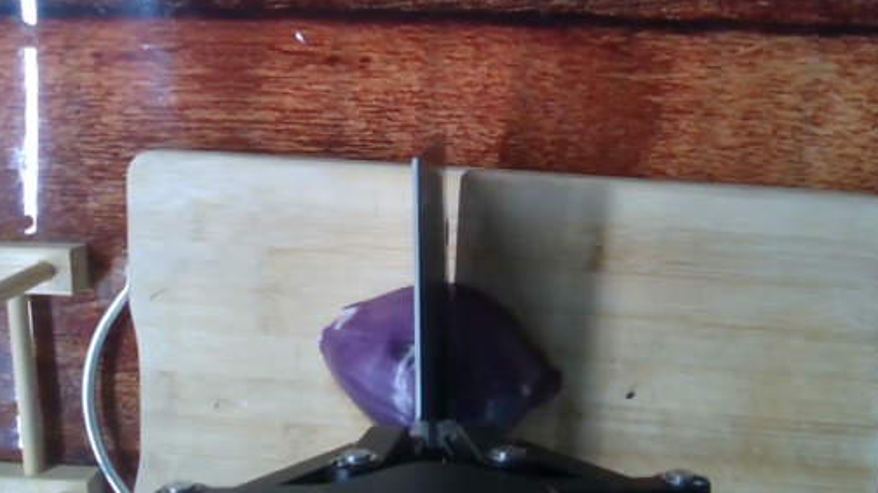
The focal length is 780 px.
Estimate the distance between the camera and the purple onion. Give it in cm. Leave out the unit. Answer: 30.1
